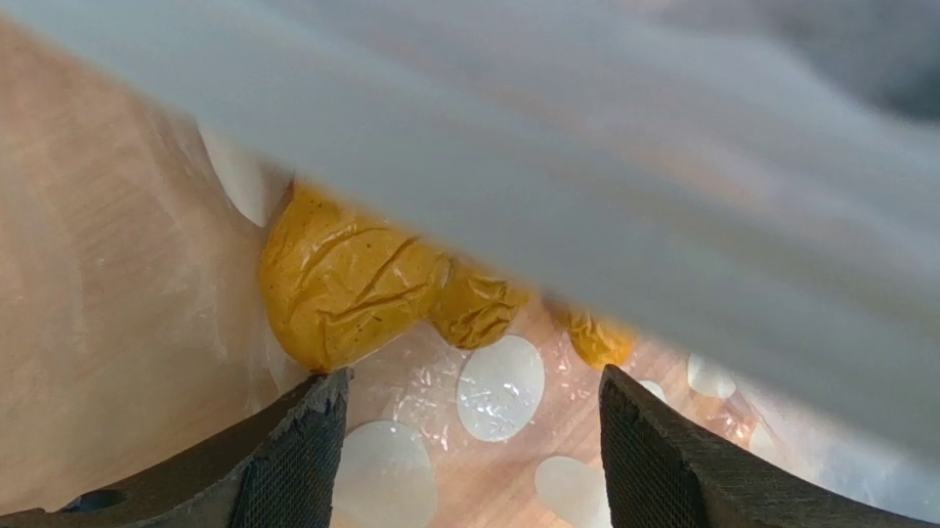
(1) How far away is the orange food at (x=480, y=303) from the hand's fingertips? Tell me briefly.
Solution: approx 18 mm
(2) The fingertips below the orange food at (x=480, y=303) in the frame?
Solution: yes
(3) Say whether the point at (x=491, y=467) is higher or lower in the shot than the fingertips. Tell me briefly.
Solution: The point at (x=491, y=467) is lower in the shot.
